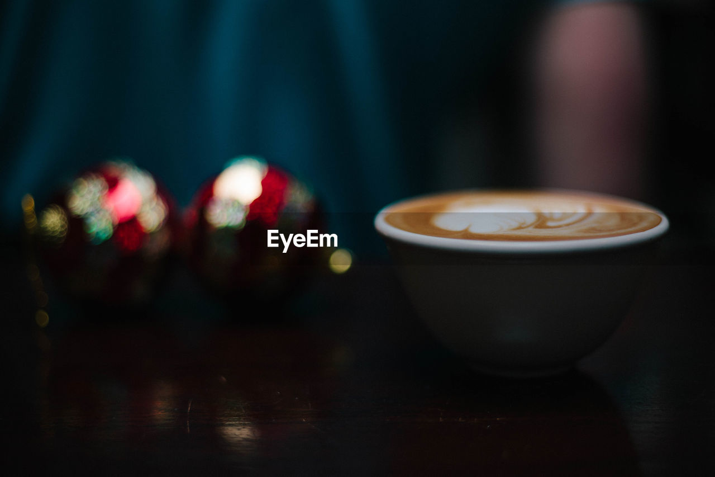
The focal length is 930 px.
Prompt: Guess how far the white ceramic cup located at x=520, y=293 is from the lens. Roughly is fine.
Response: ~34 cm

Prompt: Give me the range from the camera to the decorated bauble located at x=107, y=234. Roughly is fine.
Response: ~42 cm

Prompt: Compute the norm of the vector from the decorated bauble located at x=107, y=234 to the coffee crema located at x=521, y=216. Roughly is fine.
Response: ~19 cm

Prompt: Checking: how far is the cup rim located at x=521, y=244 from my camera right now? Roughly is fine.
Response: ~33 cm

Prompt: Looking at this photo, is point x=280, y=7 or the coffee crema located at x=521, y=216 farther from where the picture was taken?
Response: Point x=280, y=7

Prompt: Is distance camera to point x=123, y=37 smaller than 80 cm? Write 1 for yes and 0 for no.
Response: 1

